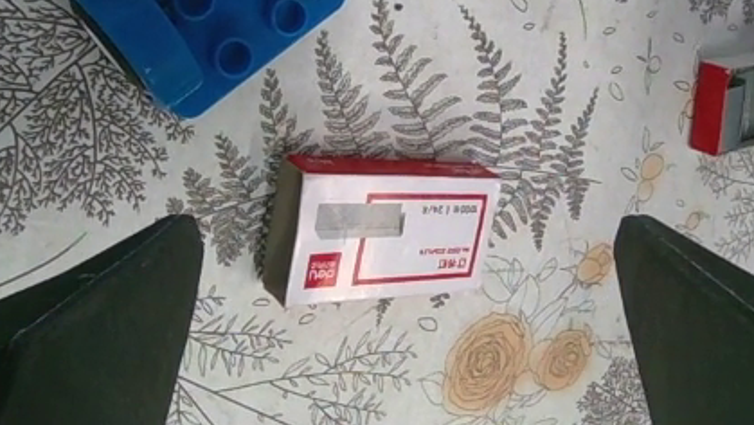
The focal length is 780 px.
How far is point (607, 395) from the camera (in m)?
0.325
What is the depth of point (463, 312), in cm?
26.5
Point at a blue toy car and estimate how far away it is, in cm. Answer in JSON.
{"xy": [146, 31], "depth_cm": 15.2}
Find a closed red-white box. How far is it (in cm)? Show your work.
Position in the image: (385, 229)
Edge pixels: (378, 296), (384, 161)
Size in the image = sqrt((384 - 378)^2 + (296 - 161)^2) = 135 px
Actual size ≈ 3.9 cm
Depth = focal length * actual size / size in the image = 780 * 3.9 / 135 = 22.5 cm
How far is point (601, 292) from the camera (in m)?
0.305
